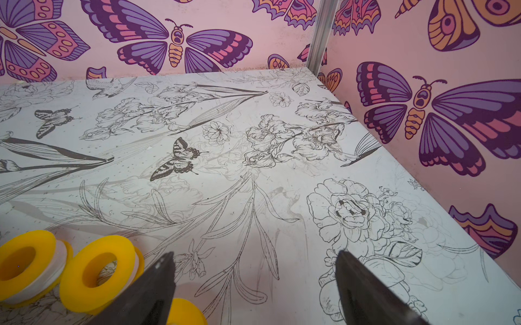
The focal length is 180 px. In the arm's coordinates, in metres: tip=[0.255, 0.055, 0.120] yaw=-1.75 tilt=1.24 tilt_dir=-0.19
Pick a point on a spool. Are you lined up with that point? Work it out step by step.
Spool: at (85, 297)
Going straight down, the gripper lands at: (252, 305)
Offset right in the image ~ -0.141 m
Offset up in the image ~ -0.001 m
Image right, in the arm's axes = (cos(yaw), sin(yaw)) = (cos(-1.75), sin(-1.75)) = (-0.178, -0.984)
Image up, in the arm's axes = (-sin(yaw), cos(yaw)) = (0.984, -0.178)
Move = offset right * image right + offset up * image up = -0.141 * (-0.178, -0.984) + (-0.001) * (0.984, -0.178) = (0.024, 0.139) m
Target = tip + move = (0.255, 0.055) + (0.024, 0.139) = (0.279, 0.194) m
Distance to move = sqrt(0.024**2 + 0.139**2) = 0.141 m
Lined up (within 0.02 m)? 0.141 >= 0.02, so no
